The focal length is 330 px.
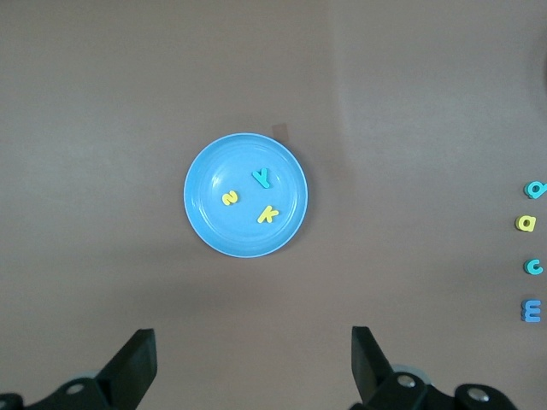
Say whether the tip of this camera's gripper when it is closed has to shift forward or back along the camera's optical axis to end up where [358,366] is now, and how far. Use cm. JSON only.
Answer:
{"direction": "back", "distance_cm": 2.7}

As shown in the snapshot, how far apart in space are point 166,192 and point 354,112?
33.7 cm

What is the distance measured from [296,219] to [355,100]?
213mm

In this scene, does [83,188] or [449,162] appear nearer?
[449,162]

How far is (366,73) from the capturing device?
0.525 meters

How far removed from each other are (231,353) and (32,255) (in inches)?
15.32

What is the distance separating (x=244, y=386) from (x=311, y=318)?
0.172 metres

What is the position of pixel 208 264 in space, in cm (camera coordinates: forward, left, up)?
(56.3, 11.6, -9.4)

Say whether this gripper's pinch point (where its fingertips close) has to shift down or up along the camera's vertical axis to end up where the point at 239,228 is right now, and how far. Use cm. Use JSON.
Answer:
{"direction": "up", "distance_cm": 3.0}

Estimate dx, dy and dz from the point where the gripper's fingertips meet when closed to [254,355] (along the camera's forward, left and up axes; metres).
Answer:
(0.406, 0.028, -0.192)

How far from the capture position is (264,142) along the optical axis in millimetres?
525

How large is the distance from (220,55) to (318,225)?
32.1 cm

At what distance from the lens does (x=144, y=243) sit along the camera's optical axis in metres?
0.567

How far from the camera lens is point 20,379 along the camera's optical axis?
59.8cm

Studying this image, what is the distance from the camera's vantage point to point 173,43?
538 millimetres

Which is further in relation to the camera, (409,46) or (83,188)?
(83,188)

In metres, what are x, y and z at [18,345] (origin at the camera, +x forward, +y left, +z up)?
(0.593, 0.465, -0.247)

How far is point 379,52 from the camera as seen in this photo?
522 mm

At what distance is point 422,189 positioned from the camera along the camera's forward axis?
53.4 cm

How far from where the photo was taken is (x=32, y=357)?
594mm

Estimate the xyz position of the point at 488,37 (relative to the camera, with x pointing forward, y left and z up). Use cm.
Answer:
(51.1, -33.0, 26.8)

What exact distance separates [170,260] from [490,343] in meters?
0.555

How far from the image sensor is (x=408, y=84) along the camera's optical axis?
52.3 cm

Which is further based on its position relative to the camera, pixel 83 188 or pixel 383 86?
pixel 83 188

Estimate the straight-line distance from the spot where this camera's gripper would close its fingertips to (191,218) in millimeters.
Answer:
393
